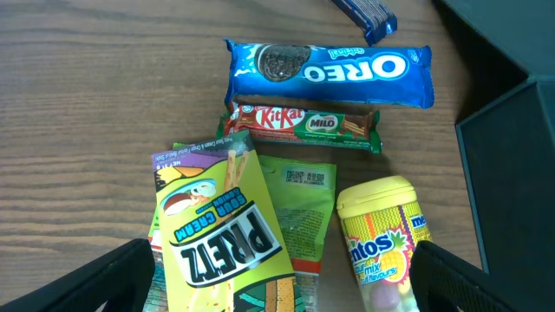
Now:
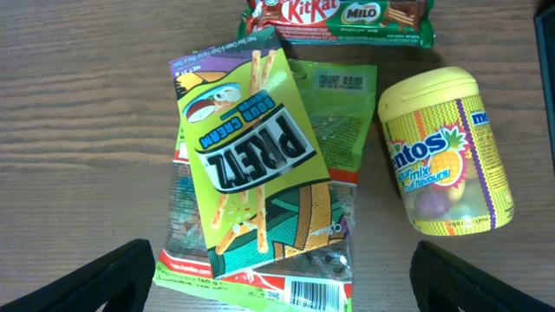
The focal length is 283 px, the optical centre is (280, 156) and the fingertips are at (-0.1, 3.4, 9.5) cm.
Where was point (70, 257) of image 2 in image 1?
out of view
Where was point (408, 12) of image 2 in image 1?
[359, 124]
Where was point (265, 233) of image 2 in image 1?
out of view
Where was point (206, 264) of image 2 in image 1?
out of view
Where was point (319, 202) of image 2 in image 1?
[283, 297]
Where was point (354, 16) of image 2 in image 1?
[316, 125]
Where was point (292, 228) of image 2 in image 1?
out of view
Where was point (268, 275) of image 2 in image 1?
out of view
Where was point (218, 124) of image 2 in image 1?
[193, 217]
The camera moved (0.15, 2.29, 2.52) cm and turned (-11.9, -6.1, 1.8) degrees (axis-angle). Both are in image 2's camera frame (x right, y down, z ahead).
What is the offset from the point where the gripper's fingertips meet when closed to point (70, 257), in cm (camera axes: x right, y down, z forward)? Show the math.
In image 1: out of view, so can't triangulate
Depth ≈ 22.3 cm
Right of the camera ≈ -16.8 cm
Down from the camera ≈ 8.1 cm
Offset = (right, down, depth) - fingertips = (-16.8, 8.1, 22.3) - (-0.1, 3.4, 9.5) = (-16.7, 4.7, 12.8) cm
Between the fingers? no
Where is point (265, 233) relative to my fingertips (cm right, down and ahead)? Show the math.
In image 1: out of view, so can't triangulate
Depth ≈ 15.8 cm
Right of the camera = (x - centre x) × depth / focal length = (265 - 280) × 15.8 / 283 = -0.8 cm
Down from the camera = (y - centre y) × depth / focal length = (233 - 156) × 15.8 / 283 = 4.3 cm
Offset = (right, down, depth) - fingertips = (-0.8, 4.3, 15.8) - (-0.1, 3.4, 9.5) = (-0.7, 0.9, 6.3) cm
Between the fingers? no
